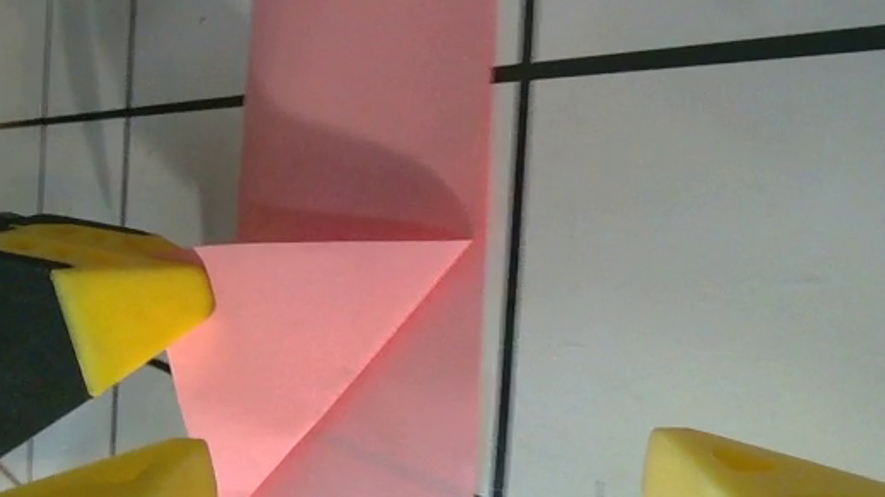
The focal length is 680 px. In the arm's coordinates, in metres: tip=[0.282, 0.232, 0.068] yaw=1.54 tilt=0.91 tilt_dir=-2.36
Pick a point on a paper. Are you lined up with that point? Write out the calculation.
Paper: at (328, 380)
Going straight down, the gripper lands at: (619, 412)
Offset right in the image: about -0.085 m
Offset up in the image: about 0.001 m
Image right, in the arm's axes = (cos(yaw), sin(yaw)) = (cos(1.54), sin(1.54)) = (0.031, 1.000)
Image up, in the arm's axes = (-sin(yaw), cos(yaw)) = (-1.000, 0.031)
Move = offset right * image right + offset up * image up = -0.085 * (0.031, 1.000) + 0.001 * (-1.000, 0.031) = (-0.004, -0.085) m
Target = tip + move = (0.282, 0.232) + (-0.004, -0.085) = (0.278, 0.147) m
Distance to move = sqrt((-0.004)^2 + (-0.085)^2) = 0.085 m
Lined up (within 0.02 m)? 0.085 >= 0.02, so no
